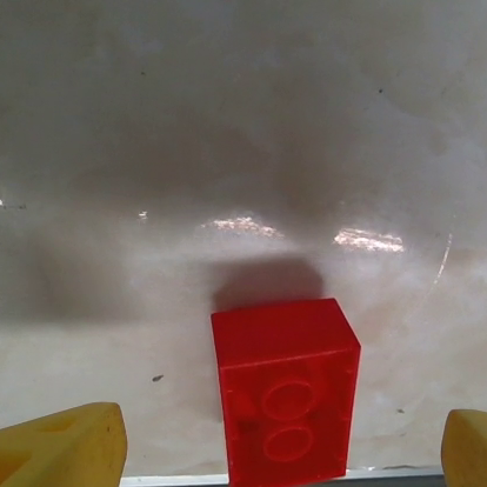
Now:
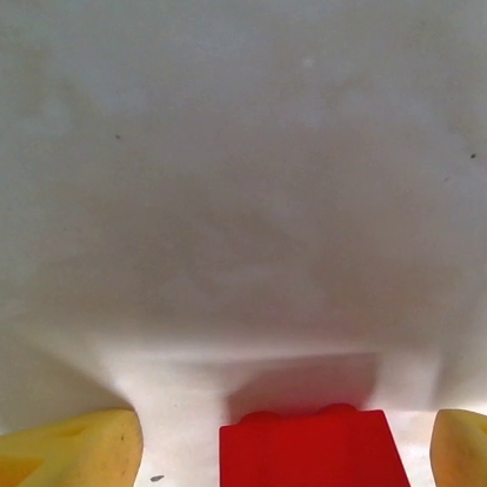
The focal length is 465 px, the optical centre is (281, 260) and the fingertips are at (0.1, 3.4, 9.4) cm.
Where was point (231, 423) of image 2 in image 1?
[220, 311]
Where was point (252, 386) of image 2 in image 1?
[234, 282]
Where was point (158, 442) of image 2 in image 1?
[160, 339]
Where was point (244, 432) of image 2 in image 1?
[230, 315]
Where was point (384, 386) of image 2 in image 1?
[334, 283]
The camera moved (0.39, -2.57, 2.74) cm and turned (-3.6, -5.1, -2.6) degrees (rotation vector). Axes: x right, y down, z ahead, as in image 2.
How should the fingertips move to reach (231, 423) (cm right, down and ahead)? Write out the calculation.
In image 1: (220, 311)
Lens distortion: small
With the camera's turn undone = (220, 311) rotated by (3.6, 5.1, 2.6) degrees = (260, 279)
Disparity in y = 279 − 423 = -144 px
Pixels from centre = 279 − 260 = 19 px
Depth = (focal length × move down − pixels from centre × move ahead) ÷ disparity = (465 × (-2.57) − 19 × 2.74) ÷ (-144) = (-1195.05 − 52.06) ÷ (-144) = -1247.11 ÷ (-144) = 8.7 cm
Right of the camera = (x − centre x) × depth ÷ focal length = (231 − 281) × 8.7 ÷ 465 = -0.9 cm
Down from the camera = (y − centre y) × depth ÷ focal length = (423 − 260) × 8.7 ÷ 465 = 3.0 cm
Offset = (right, down, depth) − fingertips = (-0.9, 3.0, 8.7) − (0.1, 3.4, 9.4) = (-1.0, -0.4, -0.7) cm
Between the fingers? yes
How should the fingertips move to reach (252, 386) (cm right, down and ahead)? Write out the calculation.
In image 1: (234, 282)
Lens distortion: small
With the camera's turn undone = (234, 282) rotated by (3.6, 5.1, 2.6) degrees = (275, 252)
Disparity in y = 252 − 386 = -134 px
Pixels from centre = 252 − 260 = -8 px
Depth = (focal length × move down − pixels from centre × move ahead) ÷ disparity = (465 × (-2.57) − (-8) × 2.74) ÷ (-134) = (-1195.05 − (-21.92)) ÷ (-134) = -1173.13 ÷ (-134) = 8.8 cm
Right of the camera = (x − centre x) × depth ÷ focal length = (252 − 281) × 8.8 ÷ 465 = -0.5 cm
Down from the camera = (y − centre y) × depth ÷ focal length = (386 − 260) × 8.8 ÷ 465 = 2.4 cm
Offset = (right, down, depth) − fingertips = (-0.5, 2.4, 8.8) − (0.1, 3.4, 9.4) = (-0.6, -1.0, -0.6) cm
Between the fingers? maybe
